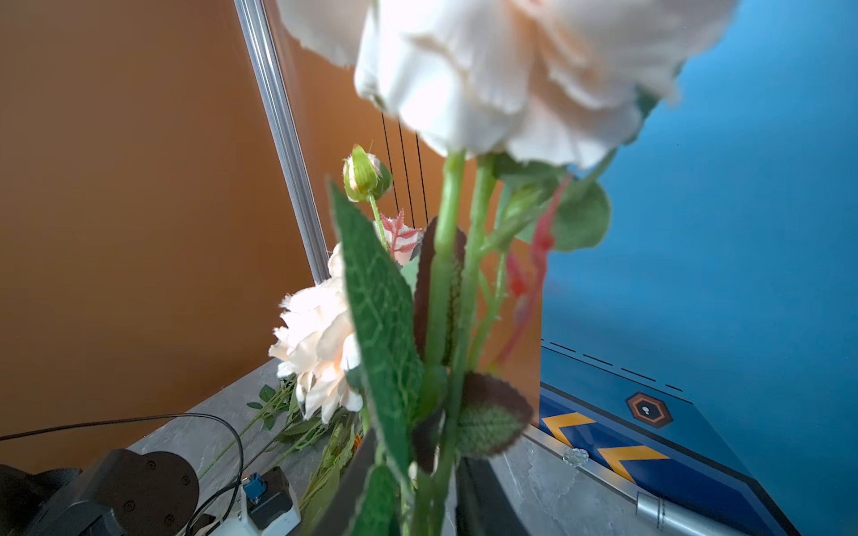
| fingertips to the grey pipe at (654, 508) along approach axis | 5.5in |
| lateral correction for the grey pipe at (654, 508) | Right |
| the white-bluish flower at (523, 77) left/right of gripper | Right |
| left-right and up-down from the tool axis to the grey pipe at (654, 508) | Right 11.0in, down 12.7in |
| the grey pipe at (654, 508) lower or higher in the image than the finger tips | Lower |
